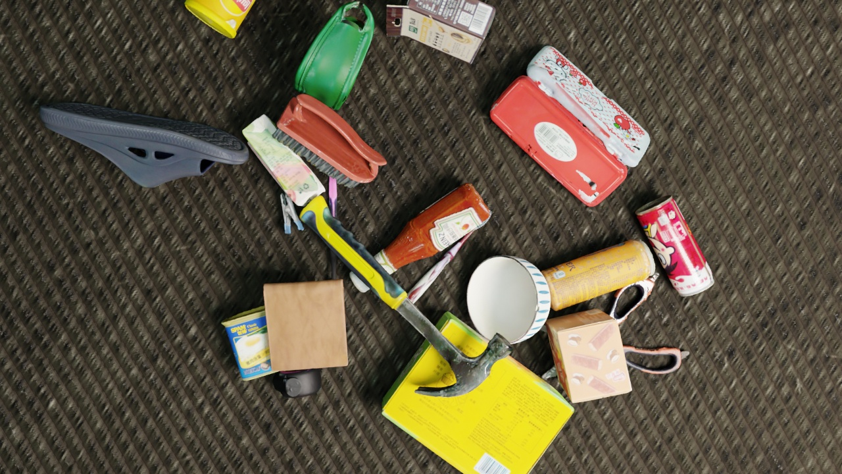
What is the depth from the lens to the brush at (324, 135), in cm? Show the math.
Opposite edges: (284, 109), (376, 176)
Real size across the line of sight ≈ 14.8 cm
Apparent size = sqrt((376 - 284)^2 + (176 - 109)^2) = 114 px
Focal length ≈ 600 px
Distance = focal length * real size / apparent size = 600 * 14.8 / 114 = 77.9 cm
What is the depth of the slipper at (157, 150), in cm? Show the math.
Opposite edges: (41, 120), (249, 157)
Real size across the line of sight ≈ 27.4 cm
Apparent size = sqrt((249 - 41)^2 + (157 - 120)^2) = 211 px
Distance = focal length * real size / apparent size = 600 * 27.4 / 211 = 77.9 cm
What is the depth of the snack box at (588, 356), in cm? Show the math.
Opposite edges: (579, 312), (598, 399)
Real size across the line of sight ≈ 11.8 cm
Apparent size = sqrt((598 - 579)^2 + (399 - 312)^2) = 89 px
Distance = focal length * real size / apparent size = 600 * 11.8 / 89 = 79.6 cm
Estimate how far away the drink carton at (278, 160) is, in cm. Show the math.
Opposite edges: (251, 122), (312, 198)
Real size across the line of sight ≈ 13.0 cm
Apparent size = sqrt((312 - 251)^2 + (198 - 122)^2) = 97 px
Distance = focal length * real size / apparent size = 600 * 13.0 / 97 = 80.4 cm
